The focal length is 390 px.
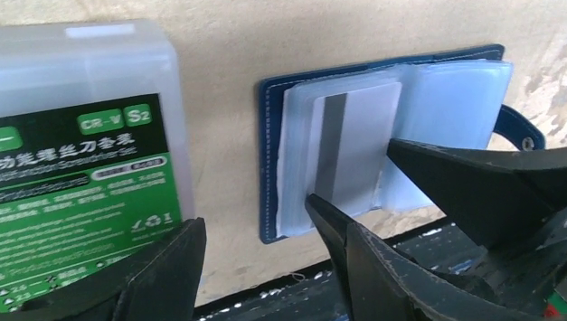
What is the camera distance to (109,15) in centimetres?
14.1

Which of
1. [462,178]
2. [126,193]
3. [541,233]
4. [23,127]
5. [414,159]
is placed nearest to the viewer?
[23,127]

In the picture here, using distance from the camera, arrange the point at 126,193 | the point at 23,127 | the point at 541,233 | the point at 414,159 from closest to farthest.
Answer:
the point at 23,127
the point at 126,193
the point at 541,233
the point at 414,159

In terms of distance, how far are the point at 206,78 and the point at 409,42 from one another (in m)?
0.109

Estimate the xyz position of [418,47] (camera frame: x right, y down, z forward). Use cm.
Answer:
(7.3, -6.1, 20.8)

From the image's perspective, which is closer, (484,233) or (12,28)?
(12,28)

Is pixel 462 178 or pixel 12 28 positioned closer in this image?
pixel 12 28

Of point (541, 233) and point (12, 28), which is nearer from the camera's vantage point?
point (12, 28)

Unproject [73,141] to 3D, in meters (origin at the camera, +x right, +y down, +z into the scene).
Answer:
(-0.062, -0.006, 0.116)

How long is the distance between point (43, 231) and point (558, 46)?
31.4 cm

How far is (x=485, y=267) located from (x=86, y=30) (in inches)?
7.39

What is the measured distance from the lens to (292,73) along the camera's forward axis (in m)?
0.184

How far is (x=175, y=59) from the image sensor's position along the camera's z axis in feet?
0.392

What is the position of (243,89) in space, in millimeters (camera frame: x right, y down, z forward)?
(-18, -32, 178)

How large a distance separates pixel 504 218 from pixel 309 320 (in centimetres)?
16.8

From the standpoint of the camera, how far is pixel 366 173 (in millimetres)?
224

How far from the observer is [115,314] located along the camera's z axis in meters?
0.072

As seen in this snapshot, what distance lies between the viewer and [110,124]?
0.387ft

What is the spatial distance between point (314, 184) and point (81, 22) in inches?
5.06

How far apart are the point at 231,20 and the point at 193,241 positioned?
0.296 ft

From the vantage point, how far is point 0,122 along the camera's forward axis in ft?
0.346

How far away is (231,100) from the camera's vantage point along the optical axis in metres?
0.178

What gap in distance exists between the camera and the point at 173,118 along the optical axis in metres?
0.126
